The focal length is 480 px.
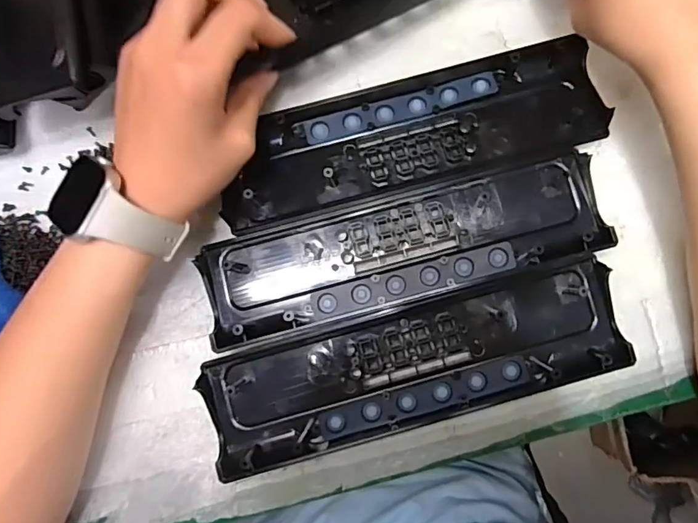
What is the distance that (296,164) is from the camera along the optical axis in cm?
32.0

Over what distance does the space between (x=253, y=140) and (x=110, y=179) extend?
0.07 meters

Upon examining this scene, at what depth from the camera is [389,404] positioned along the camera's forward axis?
0.948 ft

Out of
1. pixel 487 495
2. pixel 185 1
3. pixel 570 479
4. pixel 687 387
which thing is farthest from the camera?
pixel 570 479

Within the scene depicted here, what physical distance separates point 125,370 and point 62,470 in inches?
2.35

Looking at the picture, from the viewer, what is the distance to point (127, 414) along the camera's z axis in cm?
31.3

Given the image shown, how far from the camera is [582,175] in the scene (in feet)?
0.95

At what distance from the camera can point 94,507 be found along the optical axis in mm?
314

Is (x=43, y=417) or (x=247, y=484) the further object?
(x=247, y=484)

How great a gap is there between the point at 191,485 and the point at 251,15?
0.874ft

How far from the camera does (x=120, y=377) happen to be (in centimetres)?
31.5

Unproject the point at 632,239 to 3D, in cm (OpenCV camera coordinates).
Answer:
(18.1, -1.4, 28.7)

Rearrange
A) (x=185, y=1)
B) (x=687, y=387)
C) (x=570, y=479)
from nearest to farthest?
(x=185, y=1)
(x=687, y=387)
(x=570, y=479)

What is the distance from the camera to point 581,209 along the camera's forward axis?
29.2cm

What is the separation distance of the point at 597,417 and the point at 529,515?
17.6 centimetres

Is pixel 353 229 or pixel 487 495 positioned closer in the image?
pixel 353 229

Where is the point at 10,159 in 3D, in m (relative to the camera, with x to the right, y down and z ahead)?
(-0.220, -0.068, 0.344)

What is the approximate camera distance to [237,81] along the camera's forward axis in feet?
0.93

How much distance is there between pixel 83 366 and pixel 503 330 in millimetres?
235

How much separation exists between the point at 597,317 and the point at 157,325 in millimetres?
274

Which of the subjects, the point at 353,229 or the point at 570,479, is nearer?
the point at 353,229

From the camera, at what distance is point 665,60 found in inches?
8.57

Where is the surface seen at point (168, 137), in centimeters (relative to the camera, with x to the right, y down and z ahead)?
(-8.8, -6.2, 24.9)
